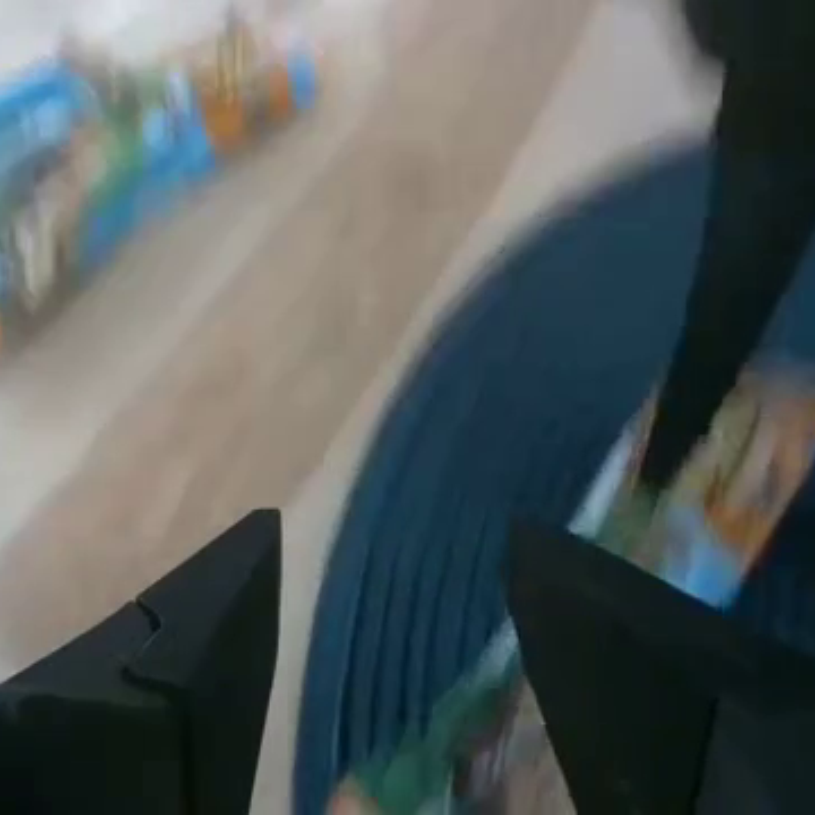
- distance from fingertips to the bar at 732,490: 7.5 cm
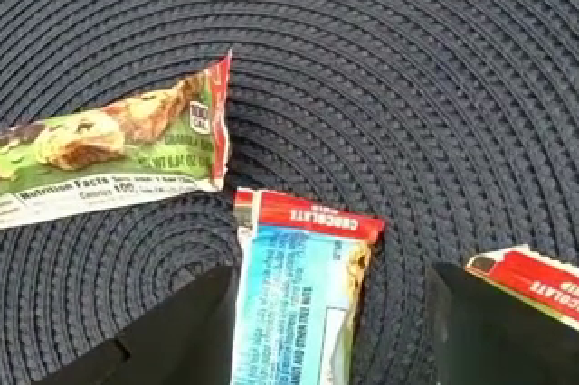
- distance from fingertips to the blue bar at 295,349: 4.4 cm
